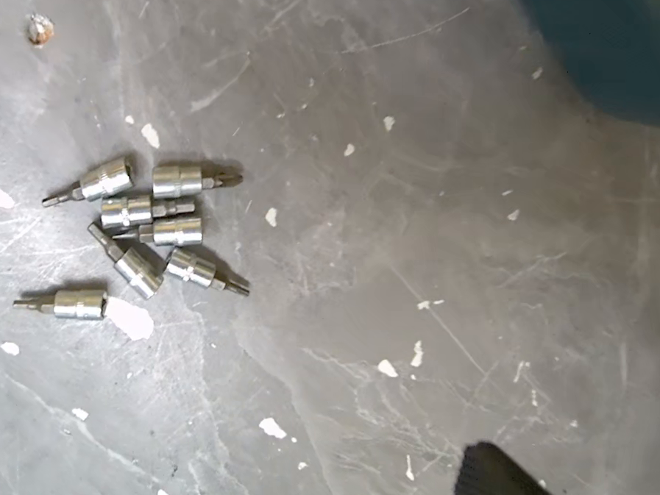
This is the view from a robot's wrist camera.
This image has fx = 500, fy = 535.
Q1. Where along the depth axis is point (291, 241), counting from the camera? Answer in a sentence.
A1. The camera is 20.3 centimetres from point (291, 241).

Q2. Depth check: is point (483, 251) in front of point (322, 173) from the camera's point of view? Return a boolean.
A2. false

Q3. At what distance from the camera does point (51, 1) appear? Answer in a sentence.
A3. Its depth is about 15.0 centimetres.

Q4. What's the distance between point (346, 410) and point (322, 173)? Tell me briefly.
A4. ~9.8 centimetres

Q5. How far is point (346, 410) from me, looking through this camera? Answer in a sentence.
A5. It's 23.2 centimetres away.

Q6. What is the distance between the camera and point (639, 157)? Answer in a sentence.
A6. The depth is 23.6 centimetres.

